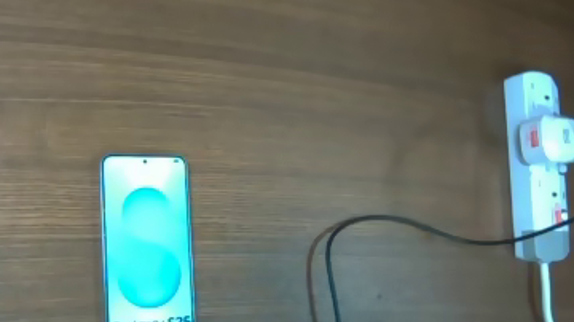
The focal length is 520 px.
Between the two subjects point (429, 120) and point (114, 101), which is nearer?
point (114, 101)

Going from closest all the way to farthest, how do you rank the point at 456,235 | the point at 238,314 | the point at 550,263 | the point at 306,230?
the point at 238,314 < the point at 306,230 < the point at 456,235 < the point at 550,263

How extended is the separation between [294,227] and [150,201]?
13.5 centimetres

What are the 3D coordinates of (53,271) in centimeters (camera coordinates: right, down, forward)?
(-17.4, 8.2, 35.9)

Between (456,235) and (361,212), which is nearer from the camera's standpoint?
(361,212)

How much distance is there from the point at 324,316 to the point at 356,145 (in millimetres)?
165

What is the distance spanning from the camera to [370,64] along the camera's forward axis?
0.546 metres

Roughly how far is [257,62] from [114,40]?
131mm

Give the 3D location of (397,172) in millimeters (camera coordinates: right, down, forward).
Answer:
(107, 13, 538)

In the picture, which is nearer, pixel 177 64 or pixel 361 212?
pixel 177 64

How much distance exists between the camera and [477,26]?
0.633 m

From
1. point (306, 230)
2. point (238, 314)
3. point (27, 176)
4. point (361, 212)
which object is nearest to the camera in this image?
point (27, 176)

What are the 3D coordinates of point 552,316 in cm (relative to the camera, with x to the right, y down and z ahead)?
(29.0, 17.4, 60.8)

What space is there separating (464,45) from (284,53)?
0.755ft

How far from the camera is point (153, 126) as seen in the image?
420mm

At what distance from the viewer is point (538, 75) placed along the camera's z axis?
62.3 centimetres

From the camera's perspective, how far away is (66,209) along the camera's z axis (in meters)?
0.372

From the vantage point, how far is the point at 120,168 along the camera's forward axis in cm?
39.1

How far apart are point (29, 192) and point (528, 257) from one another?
512 millimetres

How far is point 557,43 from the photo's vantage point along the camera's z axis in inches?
27.39

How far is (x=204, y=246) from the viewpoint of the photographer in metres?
0.422

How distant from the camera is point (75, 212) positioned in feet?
1.232

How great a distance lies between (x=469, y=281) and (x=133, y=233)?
0.356 metres
